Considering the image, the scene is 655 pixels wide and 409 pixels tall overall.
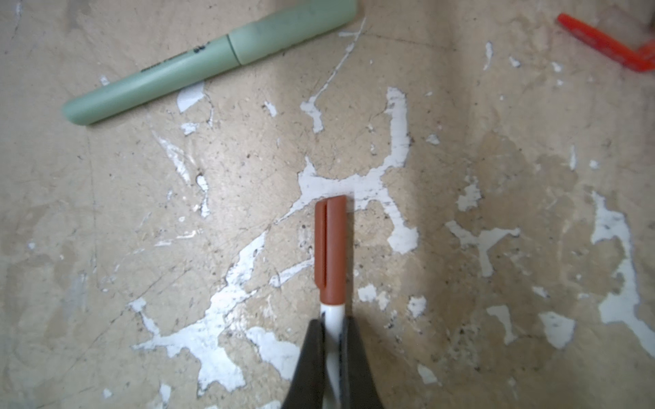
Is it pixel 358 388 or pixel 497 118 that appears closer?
pixel 358 388

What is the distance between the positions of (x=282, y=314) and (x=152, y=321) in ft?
0.187

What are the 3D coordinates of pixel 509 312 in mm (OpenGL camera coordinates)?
(79, -44, -99)

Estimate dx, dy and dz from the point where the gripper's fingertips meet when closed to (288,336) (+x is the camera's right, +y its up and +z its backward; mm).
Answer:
(-17, -3, -4)

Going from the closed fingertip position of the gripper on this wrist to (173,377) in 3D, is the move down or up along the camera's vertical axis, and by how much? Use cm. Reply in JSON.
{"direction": "down", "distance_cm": 1.9}

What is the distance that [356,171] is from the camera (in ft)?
0.346

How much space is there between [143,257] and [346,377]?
0.322ft

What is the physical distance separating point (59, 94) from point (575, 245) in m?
0.248

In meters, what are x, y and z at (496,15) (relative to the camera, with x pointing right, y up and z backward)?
(0.083, 0.086, -0.112)

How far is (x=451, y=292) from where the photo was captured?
10.0 cm

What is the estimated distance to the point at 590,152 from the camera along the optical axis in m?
0.105

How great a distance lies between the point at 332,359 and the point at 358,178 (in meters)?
0.069

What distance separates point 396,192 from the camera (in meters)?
0.104

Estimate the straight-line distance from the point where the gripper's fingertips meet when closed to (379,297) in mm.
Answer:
26

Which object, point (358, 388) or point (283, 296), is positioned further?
point (283, 296)

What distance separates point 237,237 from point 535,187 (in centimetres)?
13.6

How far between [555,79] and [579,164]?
3.9 centimetres

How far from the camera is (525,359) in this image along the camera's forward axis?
0.318 ft

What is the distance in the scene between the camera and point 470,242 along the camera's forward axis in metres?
0.102

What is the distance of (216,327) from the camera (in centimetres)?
10.0

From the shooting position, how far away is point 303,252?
0.102 m

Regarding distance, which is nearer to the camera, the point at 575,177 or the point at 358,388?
the point at 358,388

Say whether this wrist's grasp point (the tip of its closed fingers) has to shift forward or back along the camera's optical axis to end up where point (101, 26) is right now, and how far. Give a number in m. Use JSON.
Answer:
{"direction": "forward", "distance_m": 0.019}

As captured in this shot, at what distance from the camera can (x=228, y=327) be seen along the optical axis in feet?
0.327

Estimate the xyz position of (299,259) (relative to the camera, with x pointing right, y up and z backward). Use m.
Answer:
(-0.012, -0.023, -0.102)
